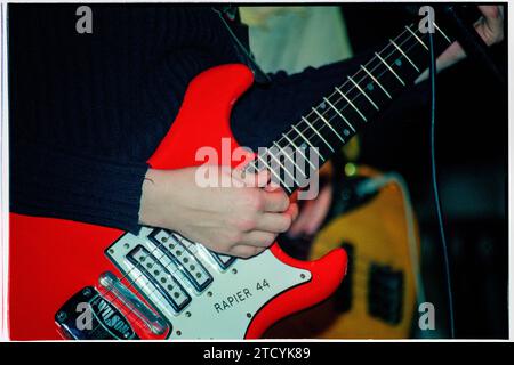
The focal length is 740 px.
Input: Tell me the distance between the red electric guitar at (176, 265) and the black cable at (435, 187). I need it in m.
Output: Roughly 0.310 m.
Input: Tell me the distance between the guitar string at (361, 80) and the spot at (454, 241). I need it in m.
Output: Roughly 0.423 m.
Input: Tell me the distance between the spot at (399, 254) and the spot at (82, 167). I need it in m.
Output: Roughly 0.513 m.
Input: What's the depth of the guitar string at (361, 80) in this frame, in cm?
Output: Roughly 89.9 cm.
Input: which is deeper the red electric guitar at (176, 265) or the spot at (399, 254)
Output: The spot at (399, 254).
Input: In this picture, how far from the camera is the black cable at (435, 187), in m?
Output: Roughly 0.844 m.
